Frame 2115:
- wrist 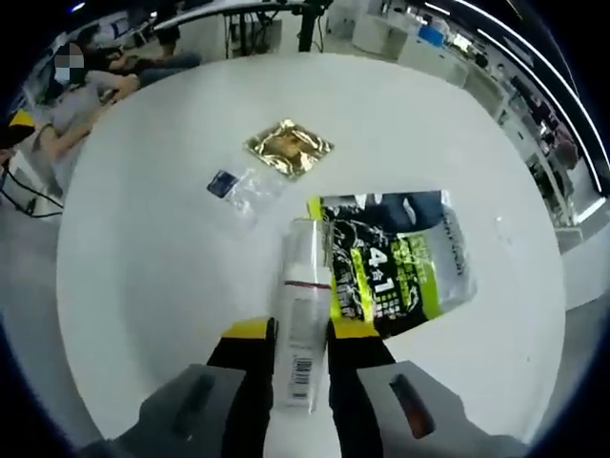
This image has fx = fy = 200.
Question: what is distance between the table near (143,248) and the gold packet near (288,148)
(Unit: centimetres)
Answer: 16.0 cm

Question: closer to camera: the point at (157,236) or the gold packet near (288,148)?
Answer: the point at (157,236)

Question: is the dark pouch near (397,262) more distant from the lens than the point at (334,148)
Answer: no

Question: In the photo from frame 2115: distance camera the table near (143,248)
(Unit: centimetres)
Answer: 13.1 cm

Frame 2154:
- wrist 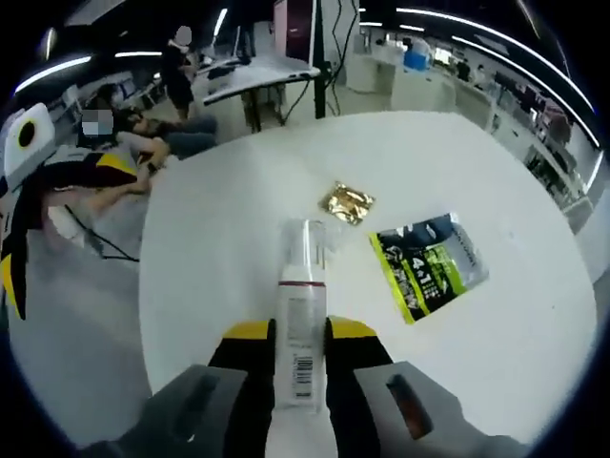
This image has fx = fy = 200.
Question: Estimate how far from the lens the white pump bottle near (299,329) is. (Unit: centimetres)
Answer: 10.0 cm

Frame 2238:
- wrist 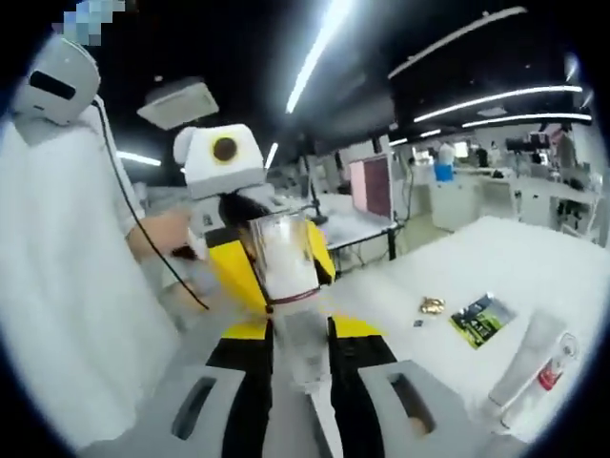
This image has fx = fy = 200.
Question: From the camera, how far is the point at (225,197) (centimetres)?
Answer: 18.3 cm

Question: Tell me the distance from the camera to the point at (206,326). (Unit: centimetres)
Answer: 51.4 cm

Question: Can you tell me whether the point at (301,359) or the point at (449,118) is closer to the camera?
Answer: the point at (301,359)

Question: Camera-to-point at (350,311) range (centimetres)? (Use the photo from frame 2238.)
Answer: 47.9 cm

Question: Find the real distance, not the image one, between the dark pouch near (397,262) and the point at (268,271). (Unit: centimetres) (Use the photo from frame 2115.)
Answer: 9.9 cm

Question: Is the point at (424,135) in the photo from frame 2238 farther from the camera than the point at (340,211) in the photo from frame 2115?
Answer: yes

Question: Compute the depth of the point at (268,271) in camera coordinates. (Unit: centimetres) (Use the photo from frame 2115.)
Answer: 13.7 cm

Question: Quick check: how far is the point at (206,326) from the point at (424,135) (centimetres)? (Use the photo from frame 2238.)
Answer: 589.3 cm

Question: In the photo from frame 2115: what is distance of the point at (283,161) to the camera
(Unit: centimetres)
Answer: 17.4 cm

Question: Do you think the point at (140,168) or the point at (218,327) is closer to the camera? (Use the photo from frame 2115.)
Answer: the point at (218,327)

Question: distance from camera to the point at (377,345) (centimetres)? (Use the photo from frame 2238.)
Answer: 7.3 cm

